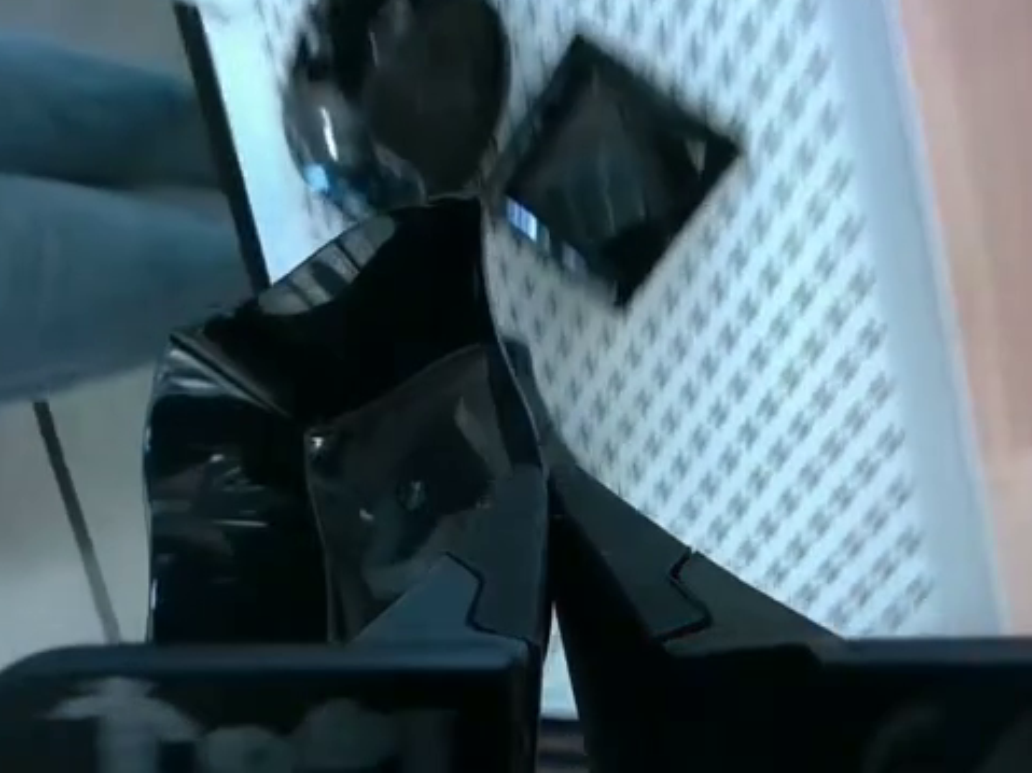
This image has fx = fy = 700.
**Splitting the image down the middle and listing items per half, on which half's list, left or right, does the white perforated tray at (759,399) appear?**
right

**Hooking the white perforated tray at (759,399) and towing it leftward across the picture would take it which way, toward the centre or away from the centre?**
toward the centre

